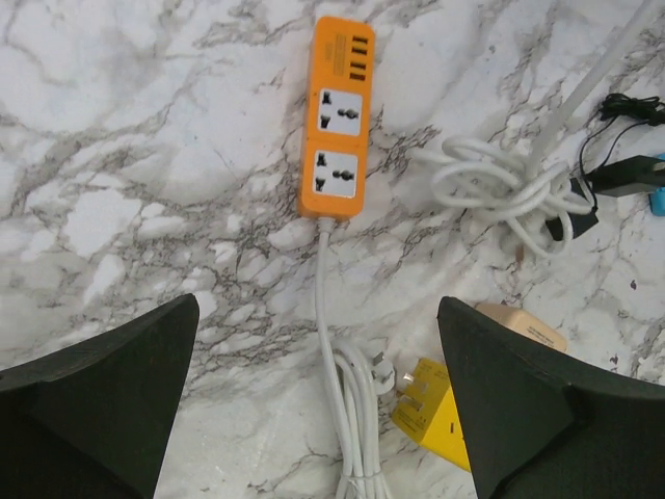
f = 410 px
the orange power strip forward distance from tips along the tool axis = 7.5 inches
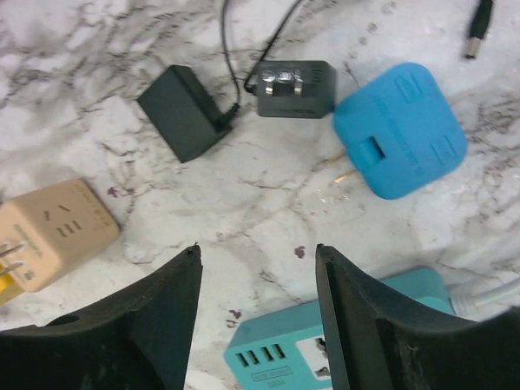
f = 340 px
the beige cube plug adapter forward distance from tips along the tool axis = 2.1 inches
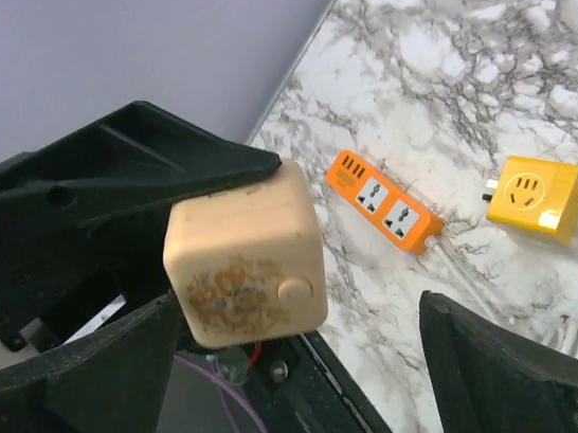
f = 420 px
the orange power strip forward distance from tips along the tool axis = 9.4 inches
